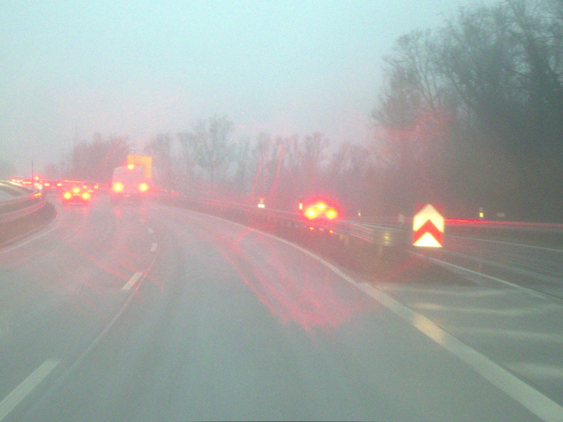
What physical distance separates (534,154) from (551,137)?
42 cm

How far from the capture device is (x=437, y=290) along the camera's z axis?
2108 cm

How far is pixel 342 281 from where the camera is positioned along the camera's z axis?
21.2 meters

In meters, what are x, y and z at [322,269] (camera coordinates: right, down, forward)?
(0.73, 1.01, 21.22)

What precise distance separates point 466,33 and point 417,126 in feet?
5.86

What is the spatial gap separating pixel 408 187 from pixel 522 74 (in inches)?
108

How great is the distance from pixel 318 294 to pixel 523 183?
4.03 meters

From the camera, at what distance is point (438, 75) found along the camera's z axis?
21.0 metres

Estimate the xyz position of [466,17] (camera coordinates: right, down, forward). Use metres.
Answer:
(3.20, -3.33, 20.84)

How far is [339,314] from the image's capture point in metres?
21.2

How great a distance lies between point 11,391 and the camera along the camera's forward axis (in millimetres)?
9238

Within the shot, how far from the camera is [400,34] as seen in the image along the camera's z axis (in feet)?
68.7

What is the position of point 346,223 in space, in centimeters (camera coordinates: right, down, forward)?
(115, 23, 2129)

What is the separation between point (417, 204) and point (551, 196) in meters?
2.31

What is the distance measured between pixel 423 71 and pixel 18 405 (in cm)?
1370

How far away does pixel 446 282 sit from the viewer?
21.1 metres

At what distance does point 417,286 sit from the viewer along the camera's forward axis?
21094 millimetres

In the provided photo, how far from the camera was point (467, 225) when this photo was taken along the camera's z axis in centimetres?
2106
